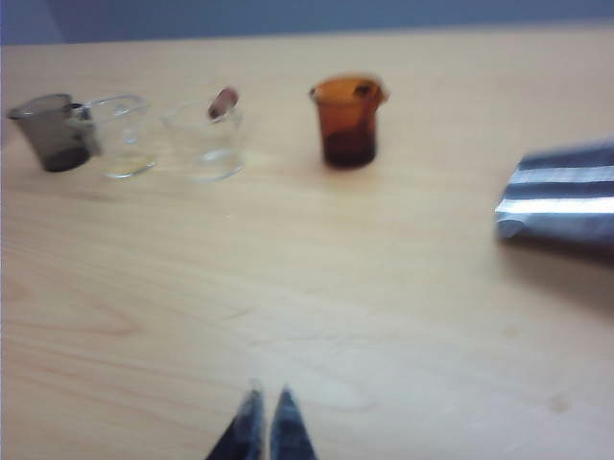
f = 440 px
Input: How far back from the lens is the point at x=567, y=51? A rough figure will do.
Output: 21 inches.
Input: Work out how far the amber cup at x=347, y=119 is from the camera's viewpoint. A rough figure will do.
Output: 14 inches.
Input: Distance, the amber cup at x=347, y=119 to the point at x=225, y=317? A rough figure will do.
Output: 7 inches.
Input: Tell me the distance from the viewpoint to the point at x=88, y=74. A rough figure will do.
Output: 28 inches.
Input: What's the camera depth reading for the point at x=343, y=167? A rough figure will do.
Output: 15 inches.
Input: Please report the distance between the lens and the point at x=225, y=317. A rough figure will do.
Output: 10 inches.
Input: How far off is the point at x=8, y=441 from whoever took this picture? A rough figure will do.
Output: 8 inches.
